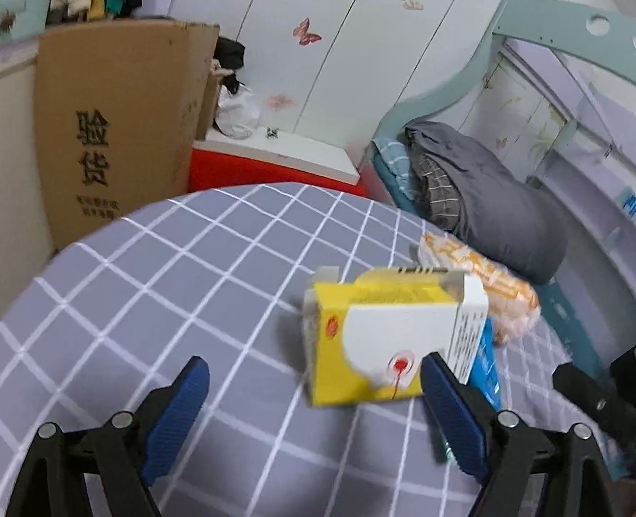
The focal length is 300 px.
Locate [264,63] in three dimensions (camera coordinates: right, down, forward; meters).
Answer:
(-0.230, -0.866, 1.088)

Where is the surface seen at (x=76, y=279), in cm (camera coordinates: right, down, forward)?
(-13.8, 0.9, 12.8)

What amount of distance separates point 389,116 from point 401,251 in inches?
50.44

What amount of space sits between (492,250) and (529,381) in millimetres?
956

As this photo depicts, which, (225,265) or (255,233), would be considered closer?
(225,265)

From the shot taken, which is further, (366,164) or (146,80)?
(366,164)

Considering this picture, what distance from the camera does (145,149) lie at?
2.012ft

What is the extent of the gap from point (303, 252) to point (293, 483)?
153mm

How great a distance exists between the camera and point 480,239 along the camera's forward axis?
974mm

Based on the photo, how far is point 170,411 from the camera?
2.83 inches

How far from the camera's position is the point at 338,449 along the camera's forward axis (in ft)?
0.395

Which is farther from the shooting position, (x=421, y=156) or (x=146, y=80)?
(x=421, y=156)

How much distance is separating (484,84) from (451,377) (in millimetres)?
1686

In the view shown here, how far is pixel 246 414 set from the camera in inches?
4.68

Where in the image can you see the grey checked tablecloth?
(157, 275)

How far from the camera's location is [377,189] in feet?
4.204

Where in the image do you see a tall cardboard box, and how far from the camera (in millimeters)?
[114,116], 526 millimeters

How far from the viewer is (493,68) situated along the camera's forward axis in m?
1.116

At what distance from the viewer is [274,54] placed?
106.6 cm
